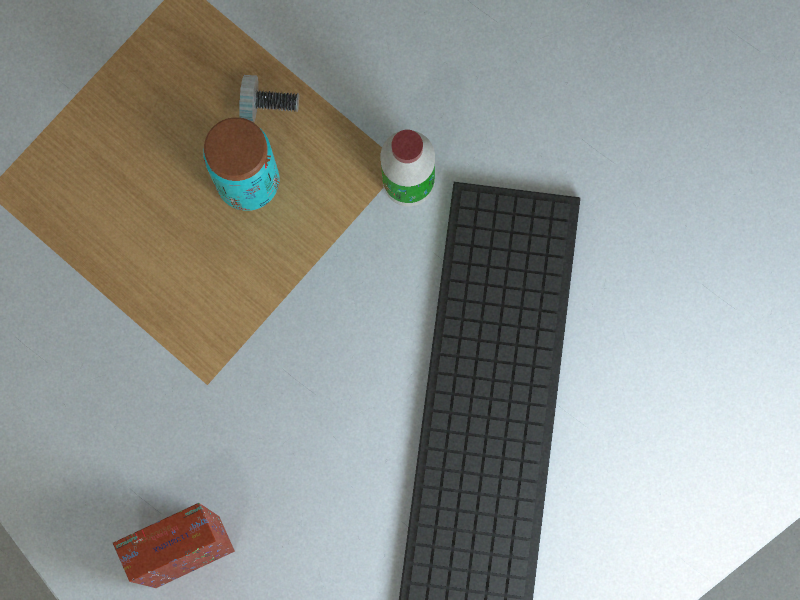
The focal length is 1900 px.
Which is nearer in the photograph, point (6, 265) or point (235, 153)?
point (235, 153)

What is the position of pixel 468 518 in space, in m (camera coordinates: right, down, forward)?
(0.067, 0.215, 1.864)

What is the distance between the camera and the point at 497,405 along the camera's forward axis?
1.88m

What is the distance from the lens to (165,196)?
1946mm

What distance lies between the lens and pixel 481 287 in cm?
190.6

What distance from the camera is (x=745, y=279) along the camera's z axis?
6.303 feet

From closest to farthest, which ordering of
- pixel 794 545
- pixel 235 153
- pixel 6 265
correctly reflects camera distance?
pixel 235 153, pixel 6 265, pixel 794 545

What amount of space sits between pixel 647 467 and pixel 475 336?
0.705 ft

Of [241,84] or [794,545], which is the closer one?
[241,84]

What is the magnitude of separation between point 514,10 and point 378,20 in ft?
0.47

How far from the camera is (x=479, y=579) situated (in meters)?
1.85

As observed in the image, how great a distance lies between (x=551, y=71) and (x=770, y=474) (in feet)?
1.53

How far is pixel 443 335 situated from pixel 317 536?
236mm

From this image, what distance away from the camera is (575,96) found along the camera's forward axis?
1.96m

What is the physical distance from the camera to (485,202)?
6.307ft

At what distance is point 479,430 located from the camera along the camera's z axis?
188.0 centimetres

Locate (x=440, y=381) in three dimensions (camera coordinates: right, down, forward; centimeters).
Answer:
(4.0, 8.1, 188.9)
